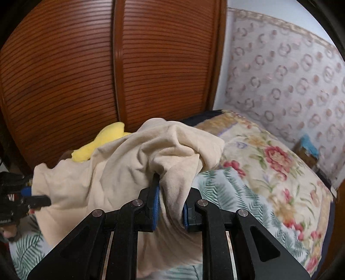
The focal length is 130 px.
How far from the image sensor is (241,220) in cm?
5.6

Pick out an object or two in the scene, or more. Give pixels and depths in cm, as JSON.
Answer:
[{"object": "wardrobe", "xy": [86, 75], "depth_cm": 47.1}]

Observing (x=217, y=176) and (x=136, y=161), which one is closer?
(x=136, y=161)

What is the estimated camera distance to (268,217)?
0.376 metres

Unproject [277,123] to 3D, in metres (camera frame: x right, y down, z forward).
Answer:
(1.391, -0.249, 1.272)

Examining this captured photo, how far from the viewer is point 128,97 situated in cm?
64.6

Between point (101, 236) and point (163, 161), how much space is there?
80 millimetres

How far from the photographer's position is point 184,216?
0.225 feet

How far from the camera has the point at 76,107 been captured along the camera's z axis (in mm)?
521

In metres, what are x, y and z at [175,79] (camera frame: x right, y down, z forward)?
(0.043, -0.396, 0.759)

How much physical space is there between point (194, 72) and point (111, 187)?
888 mm

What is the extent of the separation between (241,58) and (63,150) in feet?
6.925

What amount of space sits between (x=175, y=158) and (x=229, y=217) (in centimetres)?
7.0

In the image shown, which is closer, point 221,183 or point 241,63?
point 221,183

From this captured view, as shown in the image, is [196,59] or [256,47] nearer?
[196,59]

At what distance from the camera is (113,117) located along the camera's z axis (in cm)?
68.9

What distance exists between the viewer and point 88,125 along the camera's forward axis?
610 millimetres

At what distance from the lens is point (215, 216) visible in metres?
0.062
